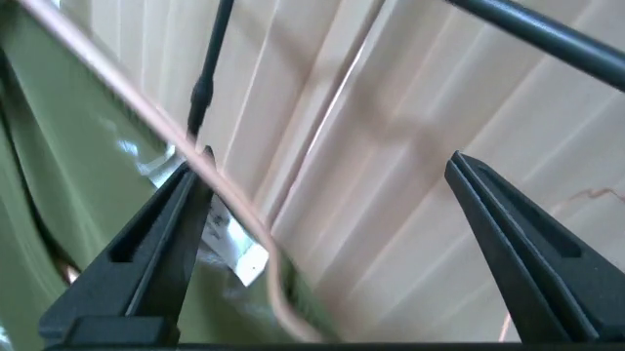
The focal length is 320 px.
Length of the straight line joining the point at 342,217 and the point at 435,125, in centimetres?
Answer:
29.2 cm.
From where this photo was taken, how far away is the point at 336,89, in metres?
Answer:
0.591 m.
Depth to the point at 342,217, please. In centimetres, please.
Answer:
71.1 cm.
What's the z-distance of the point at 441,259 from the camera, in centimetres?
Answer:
61.8 cm.
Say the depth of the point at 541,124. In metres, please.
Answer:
0.447 m.
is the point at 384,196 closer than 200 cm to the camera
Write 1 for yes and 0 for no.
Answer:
1
